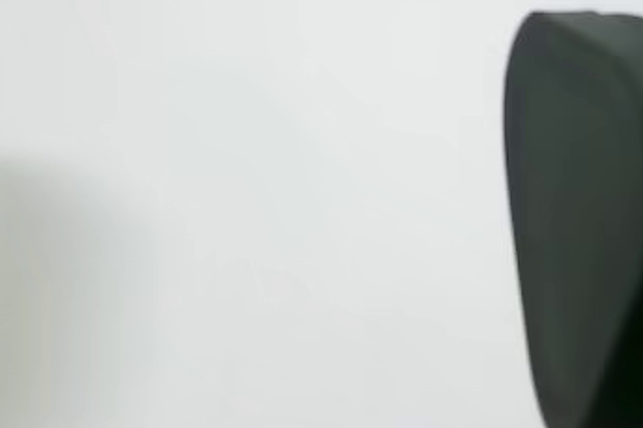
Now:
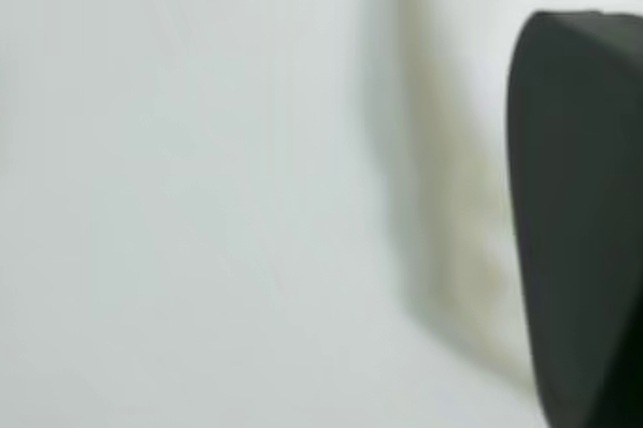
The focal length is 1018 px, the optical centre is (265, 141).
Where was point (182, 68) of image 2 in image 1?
out of view
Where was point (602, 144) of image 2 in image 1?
on the gripper
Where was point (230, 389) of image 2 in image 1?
out of view
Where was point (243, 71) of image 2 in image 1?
out of view
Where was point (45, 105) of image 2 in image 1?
out of view
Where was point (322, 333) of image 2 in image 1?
out of view
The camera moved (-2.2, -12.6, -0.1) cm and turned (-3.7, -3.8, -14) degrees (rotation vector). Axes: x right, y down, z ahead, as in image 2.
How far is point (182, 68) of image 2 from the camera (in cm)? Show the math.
Same point in image 1: out of view, so can't triangulate
Depth ≈ 20.2 cm
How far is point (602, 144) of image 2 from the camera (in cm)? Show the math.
Same point in image 1: it moves with the camera, so can't triangulate
Depth ≈ 8.7 cm
